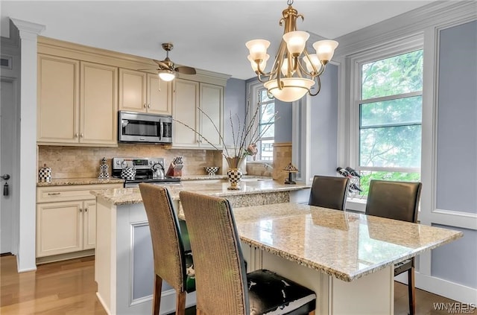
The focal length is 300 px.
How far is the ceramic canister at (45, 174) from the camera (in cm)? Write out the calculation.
Opposite edges: (44, 163), (44, 182)
Real size: about 21.8 cm
Size in pixels = 182 - 163 = 19 px
Depth = focal length * real size / size in pixels = 300 * 21.8 / 19 = 344.2 cm
